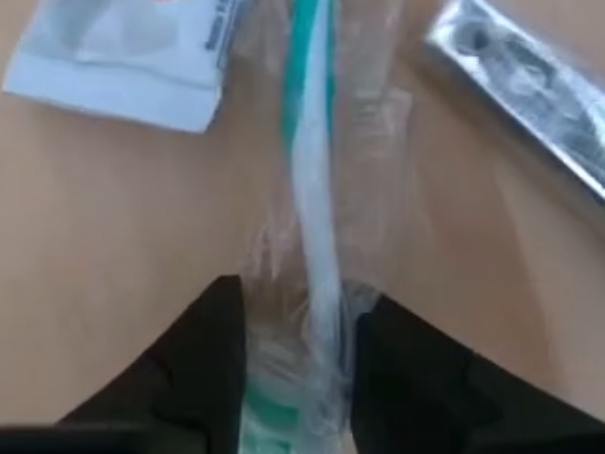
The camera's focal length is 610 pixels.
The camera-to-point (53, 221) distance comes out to 10.5 centimeters.
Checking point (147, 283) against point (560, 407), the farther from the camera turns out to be point (147, 283).
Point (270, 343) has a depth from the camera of 10.4 centimeters.
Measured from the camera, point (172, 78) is 9.0 centimeters away.
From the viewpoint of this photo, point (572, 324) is 11.5 centimeters away.
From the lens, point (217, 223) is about 10.4 centimeters away.
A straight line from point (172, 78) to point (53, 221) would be 3.6 centimeters long.
